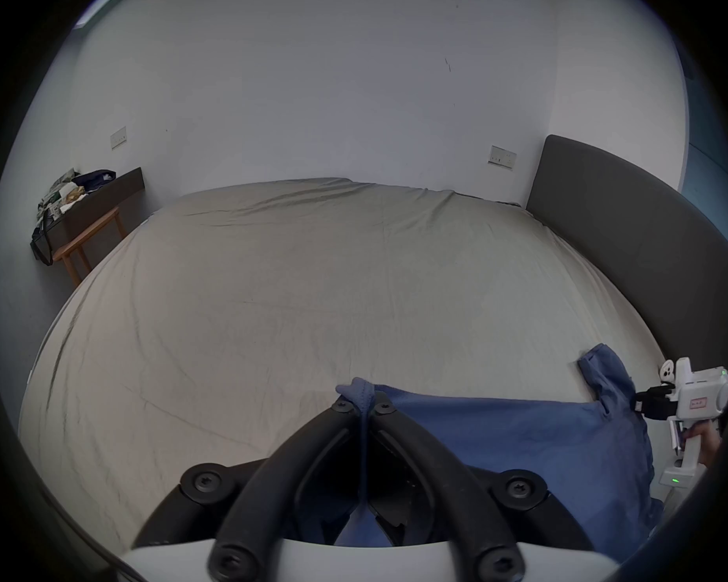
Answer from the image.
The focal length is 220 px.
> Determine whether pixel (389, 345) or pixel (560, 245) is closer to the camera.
Pixel (389, 345) is the nearer one.
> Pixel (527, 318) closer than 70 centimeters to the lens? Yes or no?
Yes
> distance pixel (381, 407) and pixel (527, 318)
Around 42.7 centimeters.
